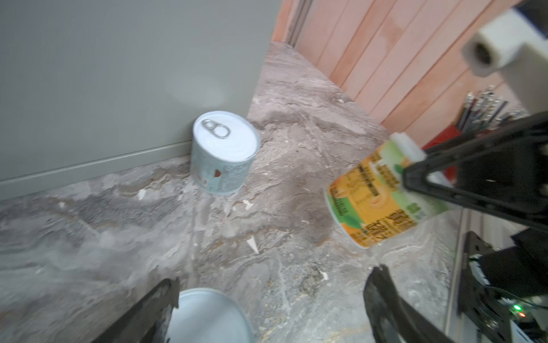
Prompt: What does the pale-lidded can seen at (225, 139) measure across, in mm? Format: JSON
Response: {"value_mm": 69}

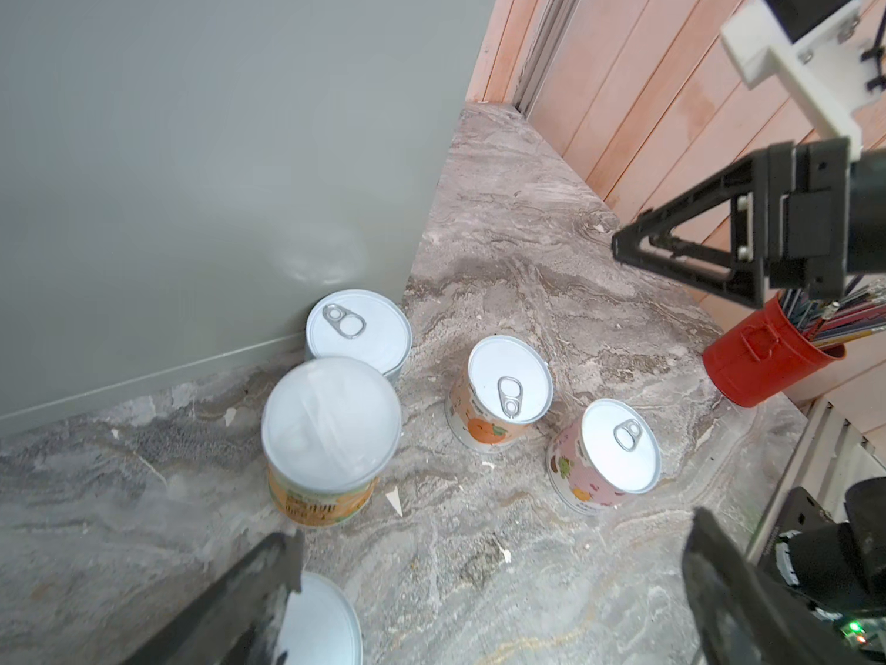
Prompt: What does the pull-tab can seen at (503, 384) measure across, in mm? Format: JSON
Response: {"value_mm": 69}

